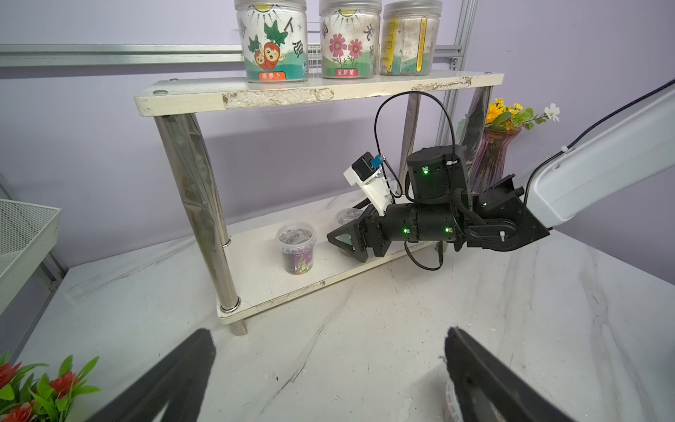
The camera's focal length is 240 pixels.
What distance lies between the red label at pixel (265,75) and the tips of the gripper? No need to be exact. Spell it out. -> Twenty-eight centimetres.
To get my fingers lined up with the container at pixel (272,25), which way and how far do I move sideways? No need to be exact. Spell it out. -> Left by six centimetres.
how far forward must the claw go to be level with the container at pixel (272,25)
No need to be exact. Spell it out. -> Twenty-five centimetres.
